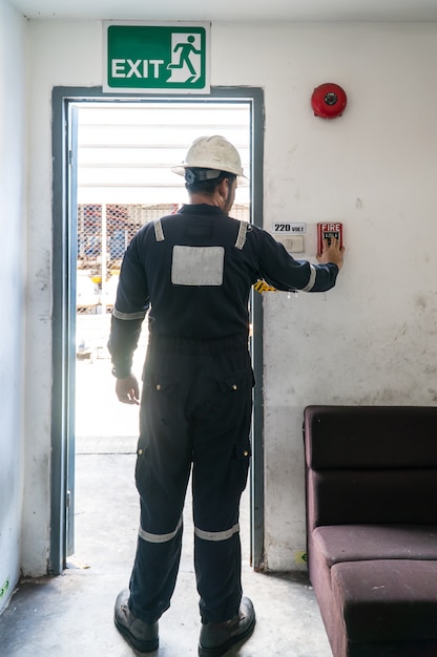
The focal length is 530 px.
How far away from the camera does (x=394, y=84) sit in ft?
8.05

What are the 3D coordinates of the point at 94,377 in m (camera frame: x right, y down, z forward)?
(-1.72, 0.67, 7.39)

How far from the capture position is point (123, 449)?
450 cm

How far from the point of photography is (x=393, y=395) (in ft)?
8.26

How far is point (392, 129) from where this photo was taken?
246cm

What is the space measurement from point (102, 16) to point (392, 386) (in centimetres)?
216

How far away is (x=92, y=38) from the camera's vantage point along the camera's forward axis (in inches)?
96.5

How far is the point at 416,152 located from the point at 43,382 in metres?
2.03

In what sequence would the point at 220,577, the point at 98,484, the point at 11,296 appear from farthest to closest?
the point at 98,484 → the point at 11,296 → the point at 220,577

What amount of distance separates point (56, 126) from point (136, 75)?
44 centimetres

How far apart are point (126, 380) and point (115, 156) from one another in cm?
329

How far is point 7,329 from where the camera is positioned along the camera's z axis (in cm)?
228

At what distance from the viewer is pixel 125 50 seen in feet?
8.02

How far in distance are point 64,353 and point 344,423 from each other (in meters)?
1.31

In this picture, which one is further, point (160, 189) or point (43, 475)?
point (160, 189)

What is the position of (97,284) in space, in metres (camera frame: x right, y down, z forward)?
(-1.99, -0.72, 8.77)

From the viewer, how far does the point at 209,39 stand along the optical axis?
8.02 feet

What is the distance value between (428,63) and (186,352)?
1.78 meters

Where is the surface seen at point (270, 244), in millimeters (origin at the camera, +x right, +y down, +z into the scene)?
(191, -311, 1969)

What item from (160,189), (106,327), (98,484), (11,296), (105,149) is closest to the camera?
(11,296)

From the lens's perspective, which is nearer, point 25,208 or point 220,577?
point 220,577

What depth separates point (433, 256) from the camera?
2.48m

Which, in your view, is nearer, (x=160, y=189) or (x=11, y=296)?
(x=11, y=296)
